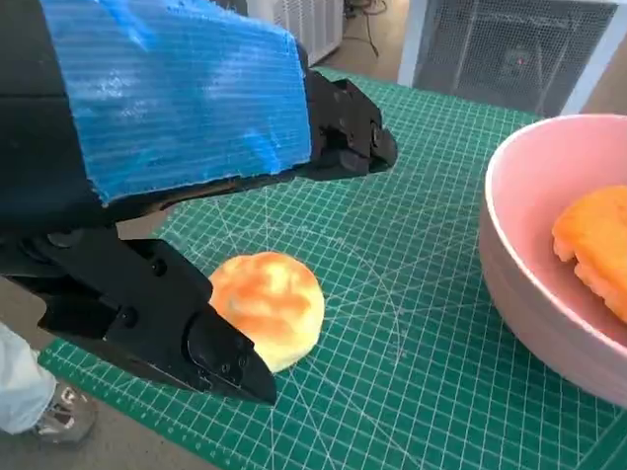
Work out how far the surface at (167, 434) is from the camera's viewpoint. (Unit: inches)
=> 9 inches.
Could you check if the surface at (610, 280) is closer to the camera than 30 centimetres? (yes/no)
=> Yes.
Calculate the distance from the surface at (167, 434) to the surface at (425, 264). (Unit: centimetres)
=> It comes to 21 centimetres.
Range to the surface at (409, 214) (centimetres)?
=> I'd say 33 centimetres.
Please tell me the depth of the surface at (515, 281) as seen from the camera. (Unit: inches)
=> I'd estimate 7 inches.
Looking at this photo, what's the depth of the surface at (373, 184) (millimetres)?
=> Estimated at 352 millimetres.
